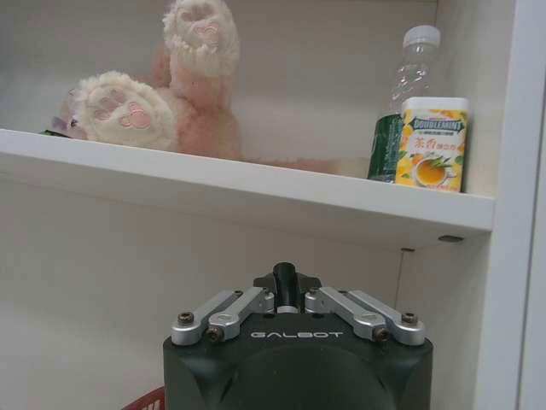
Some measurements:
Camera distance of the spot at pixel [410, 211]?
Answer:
18.3 centimetres
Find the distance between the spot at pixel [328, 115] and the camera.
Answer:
44.0 centimetres
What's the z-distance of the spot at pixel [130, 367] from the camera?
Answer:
43.7 centimetres
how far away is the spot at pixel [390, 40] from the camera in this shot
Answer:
43.4 centimetres
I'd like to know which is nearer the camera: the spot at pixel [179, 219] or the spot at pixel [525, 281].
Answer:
the spot at pixel [525, 281]
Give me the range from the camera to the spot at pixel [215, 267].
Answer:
43.8 centimetres
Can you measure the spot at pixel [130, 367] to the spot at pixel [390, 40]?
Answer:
55.1 centimetres
